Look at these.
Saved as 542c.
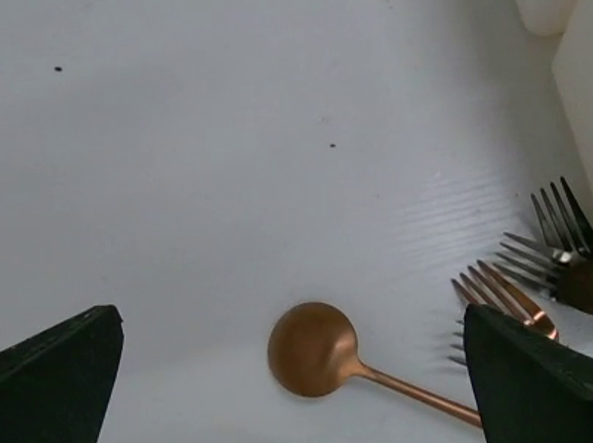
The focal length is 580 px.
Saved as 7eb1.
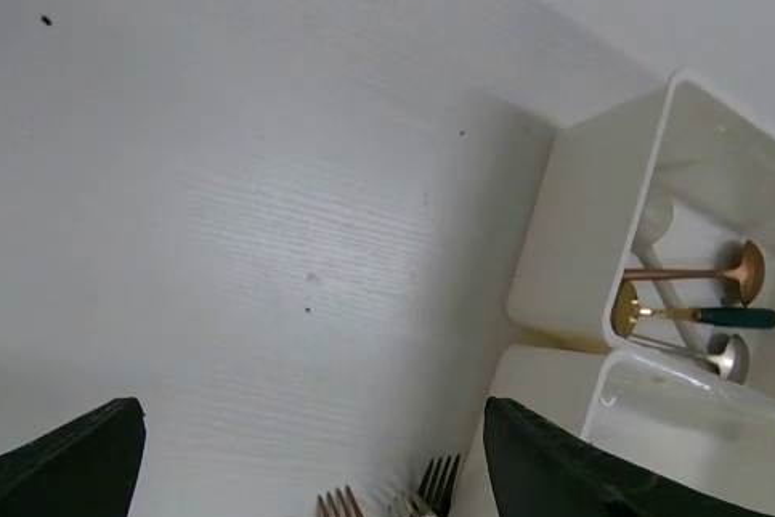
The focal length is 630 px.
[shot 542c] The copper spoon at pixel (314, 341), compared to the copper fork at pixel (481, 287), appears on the left side in the image.
